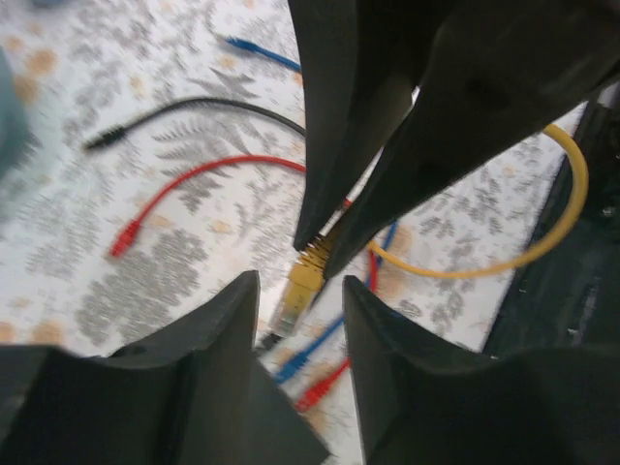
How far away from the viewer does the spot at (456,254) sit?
36.7 cm, roughly.
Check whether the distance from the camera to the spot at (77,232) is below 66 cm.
Yep
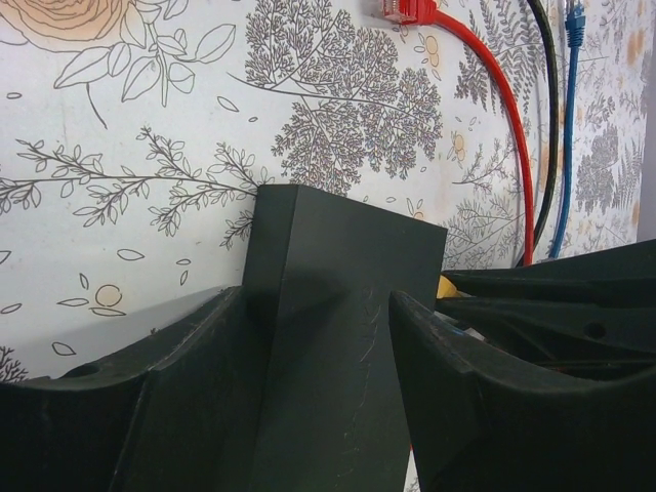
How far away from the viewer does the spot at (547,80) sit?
32.8 cm, roughly.
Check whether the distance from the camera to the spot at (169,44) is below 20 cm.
Yep
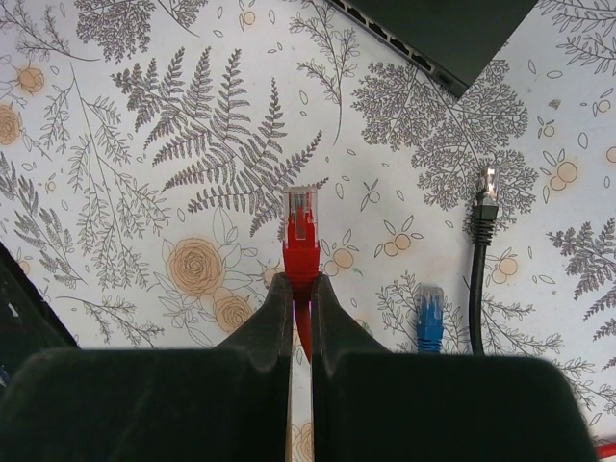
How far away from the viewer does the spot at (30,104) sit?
26.1 cm, roughly.
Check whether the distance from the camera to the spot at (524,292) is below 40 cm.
Yep
